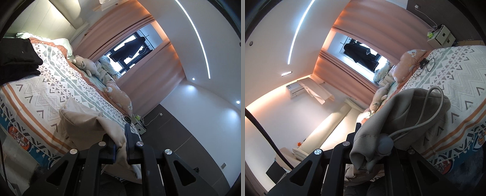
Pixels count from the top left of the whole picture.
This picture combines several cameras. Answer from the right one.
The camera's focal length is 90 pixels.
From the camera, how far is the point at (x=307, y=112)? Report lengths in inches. 64.1 inches.
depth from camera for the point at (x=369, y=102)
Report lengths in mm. 2295 millimetres.
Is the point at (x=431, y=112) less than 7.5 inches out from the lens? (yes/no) Yes.
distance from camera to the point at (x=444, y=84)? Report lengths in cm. 41.8 centimetres.
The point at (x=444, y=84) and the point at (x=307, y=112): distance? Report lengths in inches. 80.5 inches.
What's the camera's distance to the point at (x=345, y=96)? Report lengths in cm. 244.8 centimetres.
